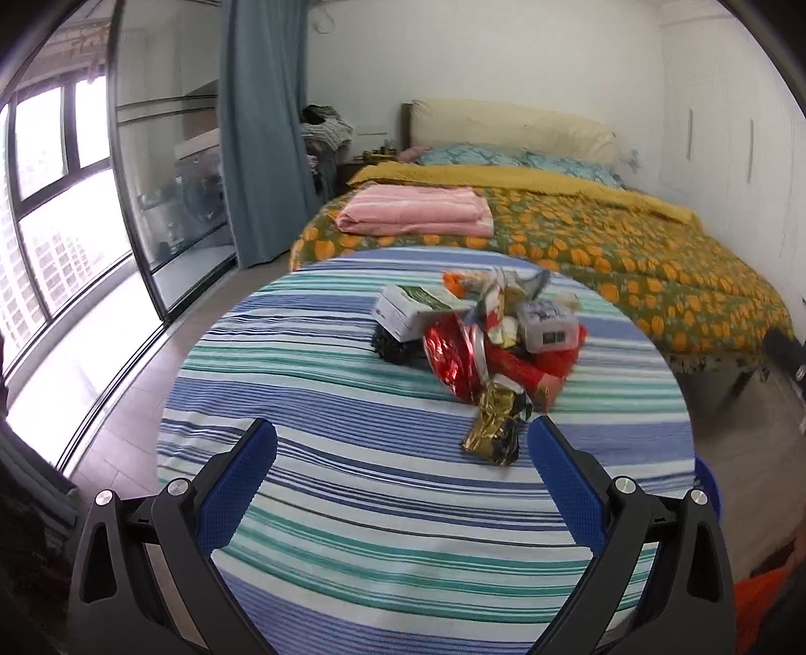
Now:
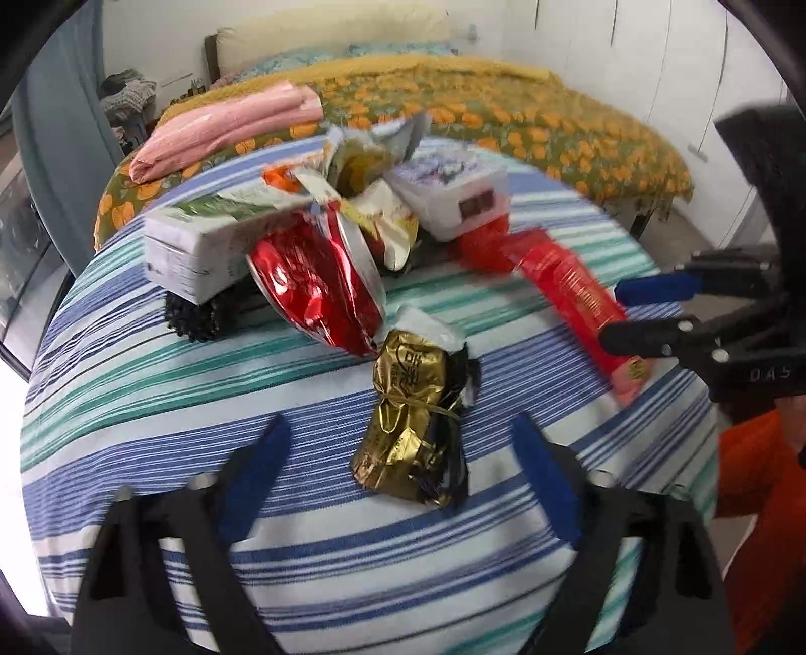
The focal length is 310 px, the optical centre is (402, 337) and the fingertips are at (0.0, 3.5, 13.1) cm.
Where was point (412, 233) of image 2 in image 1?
[516, 343]
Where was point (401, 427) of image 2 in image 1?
[490, 423]
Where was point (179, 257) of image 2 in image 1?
[400, 315]
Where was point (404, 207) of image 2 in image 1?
[516, 327]
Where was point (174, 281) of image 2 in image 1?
[391, 325]
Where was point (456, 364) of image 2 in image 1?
[519, 399]
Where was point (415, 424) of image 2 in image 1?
[496, 422]
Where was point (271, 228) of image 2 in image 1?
[440, 320]
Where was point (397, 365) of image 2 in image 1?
[492, 397]
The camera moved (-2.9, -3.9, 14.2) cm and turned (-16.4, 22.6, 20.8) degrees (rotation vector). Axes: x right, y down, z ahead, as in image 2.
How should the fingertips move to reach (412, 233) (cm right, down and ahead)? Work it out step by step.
Same point in image 1: (516, 343)
Lens distortion: too large to triangulate
Depth by eye ≈ 19.0 cm
Right of the camera ≈ 0.6 cm
Down from the camera ≈ -6.7 cm
Offset = (right, down, depth) - fingertips = (0.6, -6.7, 19.0) - (0.0, 3.5, 13.1) = (0.6, -10.2, 5.9) cm
Would closing now pinch that exact spot? no
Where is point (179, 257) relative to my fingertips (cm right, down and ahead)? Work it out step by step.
Same point in image 1: (400, 315)
Lens distortion: too large to triangulate
Depth by eye ≈ 11.1 cm
Right of the camera ≈ -10.2 cm
Down from the camera ≈ -3.7 cm
Offset = (right, down, depth) - fingertips = (-10.2, -3.7, 11.1) - (0.0, 3.5, 13.1) = (-10.2, -7.2, -2.0) cm
Would closing now pinch that exact spot? no
